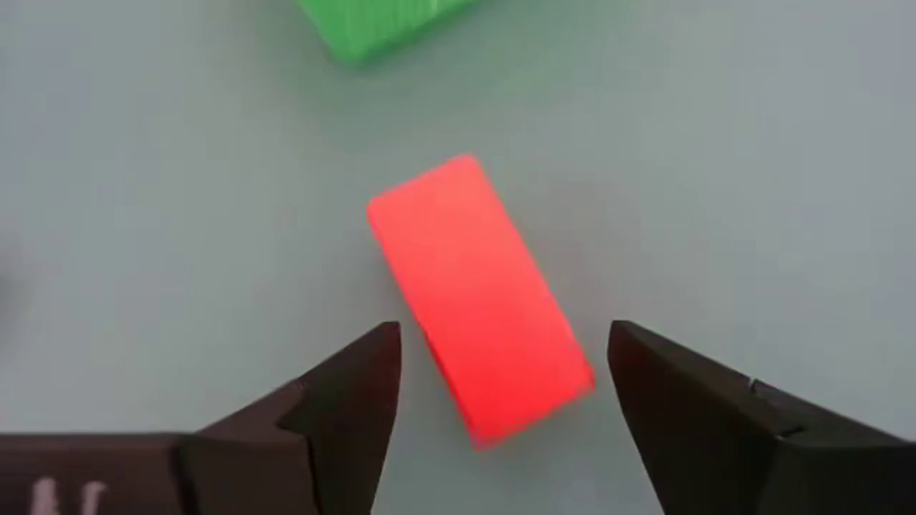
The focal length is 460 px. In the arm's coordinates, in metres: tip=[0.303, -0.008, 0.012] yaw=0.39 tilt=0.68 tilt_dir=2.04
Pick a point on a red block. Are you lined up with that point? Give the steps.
Red block: at (480, 292)
Where the gripper would land if lowered vertically: (504, 338)
Offset right in the picture ≈ -0.006 m
Offset up in the picture ≈ 0.009 m
Picture right, in the arm's axes = (cos(yaw), sin(yaw)) = (cos(0.39), sin(0.39)) = (0.925, 0.380)
Picture up, in the arm's axes = (-sin(yaw), cos(yaw)) = (-0.380, 0.925)
Move = offset right * picture right + offset up * picture up = -0.006 * (0.925, 0.380) + 0.009 * (-0.380, 0.925) = (-0.009, 0.006) m
Target = tip + move = (0.303, -0.008) + (-0.009, 0.006) = (0.294, -0.002) m
Length of the move = sqrt((-0.009)^2 + 0.006^2) = 0.011 m
Lined up (within 0.02 m)? 0.011 < 0.02, so yes
